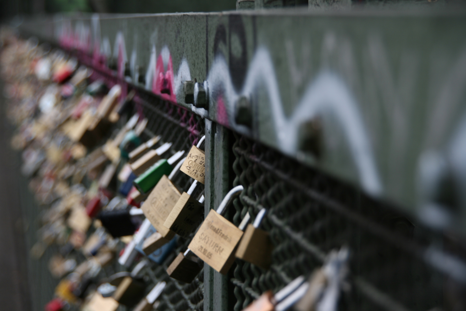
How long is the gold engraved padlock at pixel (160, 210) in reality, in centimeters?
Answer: 8.3 cm
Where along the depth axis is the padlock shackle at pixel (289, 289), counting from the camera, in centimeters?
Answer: 45.7 cm
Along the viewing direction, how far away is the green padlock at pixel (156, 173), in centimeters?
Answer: 66.9 cm
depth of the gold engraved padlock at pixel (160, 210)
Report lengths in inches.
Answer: 24.5 in
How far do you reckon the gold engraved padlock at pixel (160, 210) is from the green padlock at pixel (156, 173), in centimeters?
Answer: 5.7 cm
